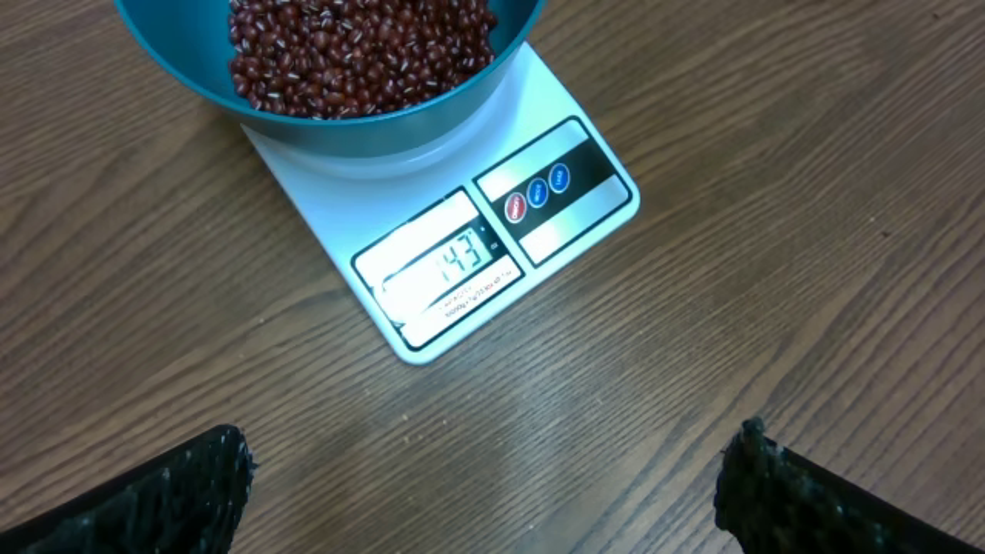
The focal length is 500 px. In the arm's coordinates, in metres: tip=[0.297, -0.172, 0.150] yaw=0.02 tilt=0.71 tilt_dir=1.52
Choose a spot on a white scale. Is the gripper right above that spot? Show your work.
White scale: at (453, 220)
Going straight down, the gripper lands at: (471, 426)
Error right in the picture ≈ -0.011 m
Error up in the picture ≈ 0.099 m
Picture right, in the arm's axes = (cos(yaw), sin(yaw)) = (cos(0.02), sin(0.02)) = (1.000, 0.020)
Picture up, in the arm's axes = (-sin(yaw), cos(yaw)) = (-0.020, 1.000)
Move = error right · picture right + error up · picture up = -0.011 · (1.000, 0.020) + 0.099 · (-0.020, 1.000) = (-0.013, 0.099) m
Goal = tip + move = (0.297, -0.172) + (-0.013, 0.099) = (0.284, -0.073) m
Distance to move = √((-0.013)² + 0.099²) = 0.100 m
Lined up (within 0.02 m)? 0.100 ≥ 0.02, so no
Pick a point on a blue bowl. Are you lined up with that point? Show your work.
Blue bowl: at (179, 28)
Going straight down, the gripper lands at: (471, 426)
Error right in the picture ≈ -0.126 m
Error up in the picture ≈ 0.159 m
Picture right, in the arm's axes = (cos(yaw), sin(yaw)) = (cos(0.02), sin(0.02)) = (1.000, 0.020)
Picture up, in the arm's axes = (-sin(yaw), cos(yaw)) = (-0.020, 1.000)
Move = error right · picture right + error up · picture up = -0.126 · (1.000, 0.020) + 0.159 · (-0.020, 1.000) = (-0.129, 0.156) m
Goal = tip + move = (0.297, -0.172) + (-0.129, 0.156) = (0.168, -0.016) m
Distance to move = √((-0.129)² + 0.156²) = 0.202 m
Lined up (within 0.02 m)? 0.202 ≥ 0.02, so no
